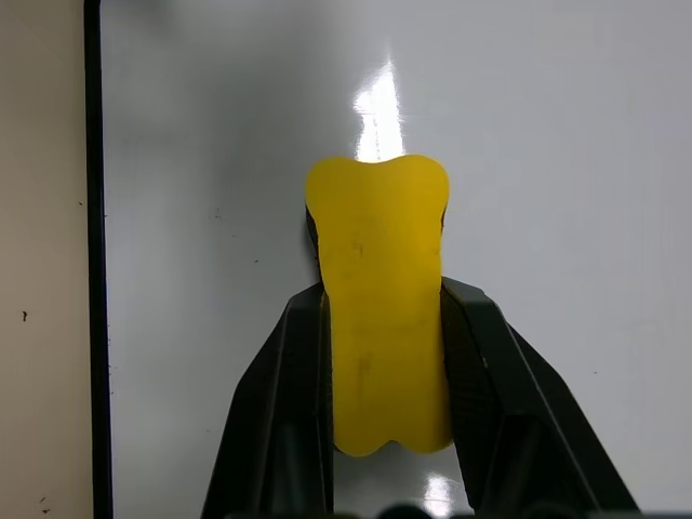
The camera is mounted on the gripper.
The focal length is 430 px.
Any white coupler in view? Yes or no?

No.

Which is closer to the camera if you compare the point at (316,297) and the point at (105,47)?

The point at (316,297).

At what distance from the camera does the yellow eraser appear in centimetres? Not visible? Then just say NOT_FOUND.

8.7 cm.

